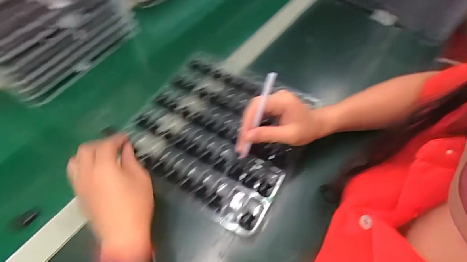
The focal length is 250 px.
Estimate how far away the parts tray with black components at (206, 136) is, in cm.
40.1
